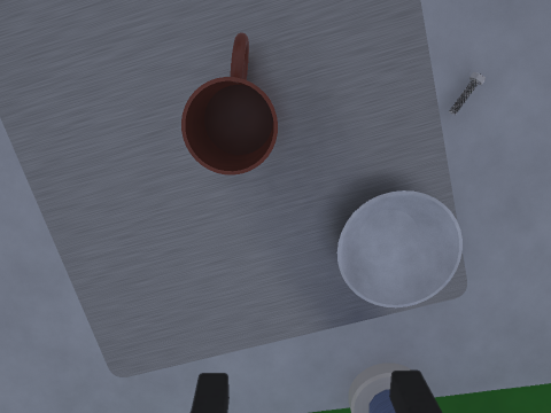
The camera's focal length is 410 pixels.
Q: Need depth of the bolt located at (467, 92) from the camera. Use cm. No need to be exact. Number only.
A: 40
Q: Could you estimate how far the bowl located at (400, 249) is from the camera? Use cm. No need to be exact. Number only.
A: 44
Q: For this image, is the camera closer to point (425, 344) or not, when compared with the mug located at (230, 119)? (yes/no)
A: No.
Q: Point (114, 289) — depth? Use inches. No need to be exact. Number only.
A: 18
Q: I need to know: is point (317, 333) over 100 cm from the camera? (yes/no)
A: No.
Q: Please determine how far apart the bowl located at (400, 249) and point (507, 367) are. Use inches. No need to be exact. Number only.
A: 8
